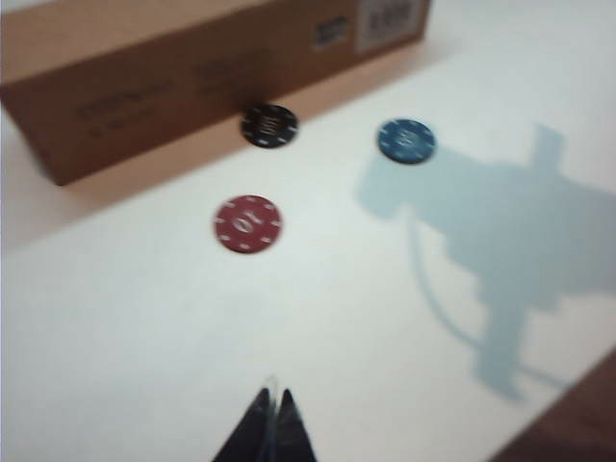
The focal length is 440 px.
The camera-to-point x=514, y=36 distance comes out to 0.36 m.
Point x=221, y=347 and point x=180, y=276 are 0.05 m apart.
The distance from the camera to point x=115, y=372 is 0.20 m.
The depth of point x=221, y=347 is 0.21 m.
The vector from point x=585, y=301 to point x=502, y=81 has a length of 0.18 m.
